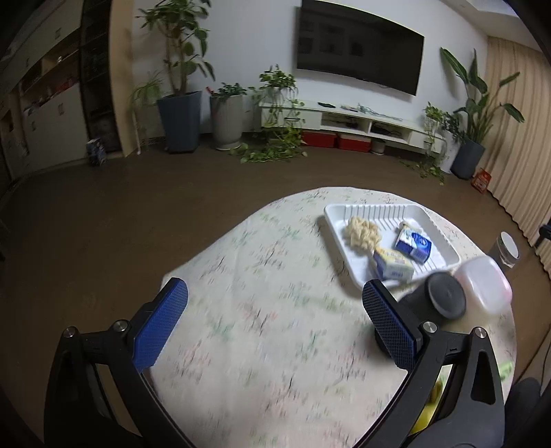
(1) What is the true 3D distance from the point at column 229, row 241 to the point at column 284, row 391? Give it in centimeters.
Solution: Roughly 24.9 centimeters.
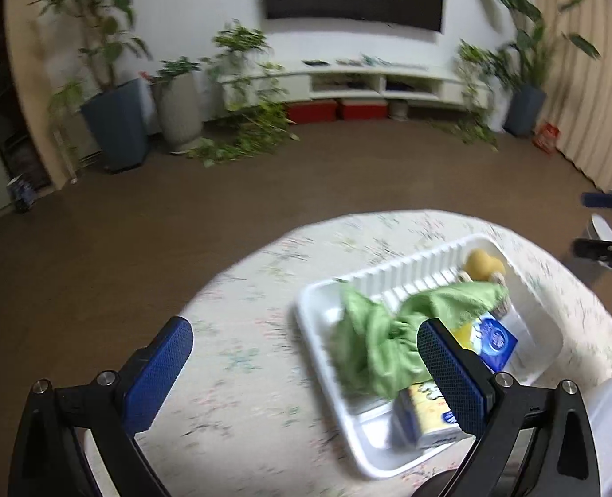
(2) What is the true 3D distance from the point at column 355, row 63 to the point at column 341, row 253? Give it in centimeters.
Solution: Roughly 170.6 centimeters.
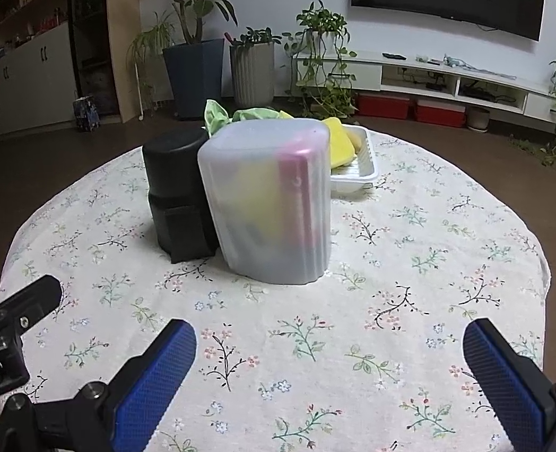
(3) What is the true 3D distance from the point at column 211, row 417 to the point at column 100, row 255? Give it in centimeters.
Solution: Roughly 23.6 centimeters.
